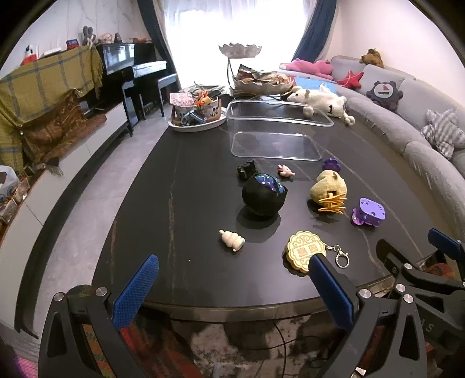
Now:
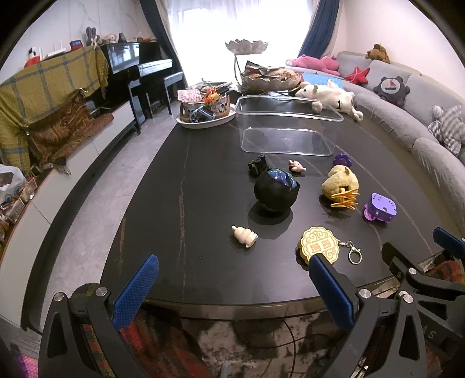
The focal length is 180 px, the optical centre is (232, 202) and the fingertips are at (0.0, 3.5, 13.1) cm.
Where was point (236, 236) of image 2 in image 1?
[223, 240]
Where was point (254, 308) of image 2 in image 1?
[247, 310]
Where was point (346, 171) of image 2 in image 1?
[334, 177]
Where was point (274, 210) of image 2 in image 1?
[262, 215]
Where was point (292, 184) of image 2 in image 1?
[280, 189]
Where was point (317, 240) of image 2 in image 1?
[303, 244]
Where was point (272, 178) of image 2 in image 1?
[259, 183]
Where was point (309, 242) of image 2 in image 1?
[296, 247]
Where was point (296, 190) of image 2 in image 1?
[283, 195]
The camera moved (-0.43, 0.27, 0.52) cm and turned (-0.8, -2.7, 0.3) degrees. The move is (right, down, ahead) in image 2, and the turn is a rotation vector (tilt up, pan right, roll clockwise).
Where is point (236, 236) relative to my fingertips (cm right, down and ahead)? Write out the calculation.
Match in image 1: (223, 240)
Lens distortion: small
Corrected for the turn = (223, 240) rotated by (0.8, 2.7, -0.3) degrees = (232, 237)
Parallax in x = 232 - 236 = -4 px, too small to triangulate
Estimated depth: about 22.9 cm
Right of the camera = (x - centre x) * depth / focal length = (236 - 232) * 22.9 / 180 = 0.5 cm
Down from the camera = (y - centre y) * depth / focal length = (236 - 202) * 22.9 / 180 = 4.3 cm
From the fingertips = (right, down, depth) - fingertips = (0.5, 4.3, 22.9) - (0.0, 3.5, 13.1) = (0.5, 0.8, 9.8) cm
Is that point where the fingertips would close? no
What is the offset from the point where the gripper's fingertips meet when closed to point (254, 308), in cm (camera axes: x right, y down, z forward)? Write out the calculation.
Match in image 1: (247, 310)
Lens distortion: too large to triangulate
Estimated depth: about 18.0 cm
Right of the camera: about 2.5 cm
Down from the camera: about 12.2 cm
From the fingertips = (right, down, depth) - fingertips = (2.5, 12.2, 18.0) - (0.0, 3.5, 13.1) = (2.5, 8.7, 4.9) cm
Is that point where the fingertips would close? no
